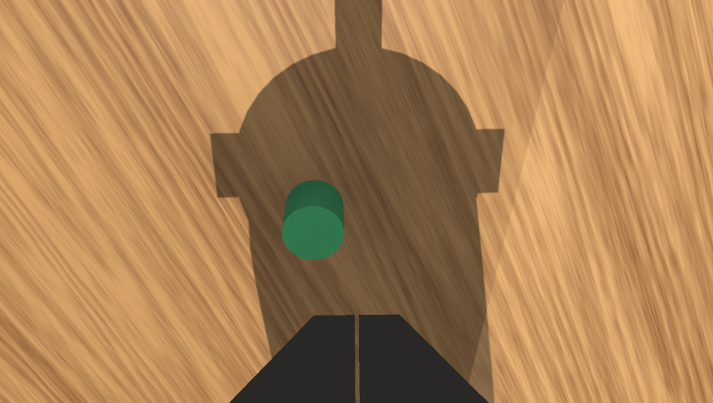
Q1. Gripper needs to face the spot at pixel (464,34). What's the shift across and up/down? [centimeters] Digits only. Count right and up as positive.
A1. (3.8, 1.8)

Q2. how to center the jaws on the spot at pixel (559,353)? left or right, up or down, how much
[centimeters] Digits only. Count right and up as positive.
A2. (9.3, -12.5)

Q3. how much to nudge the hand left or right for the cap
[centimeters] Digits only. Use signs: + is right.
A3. -1.5

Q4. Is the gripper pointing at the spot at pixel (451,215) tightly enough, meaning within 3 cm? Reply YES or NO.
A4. NO

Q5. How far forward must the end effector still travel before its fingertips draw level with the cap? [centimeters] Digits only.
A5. 10.9

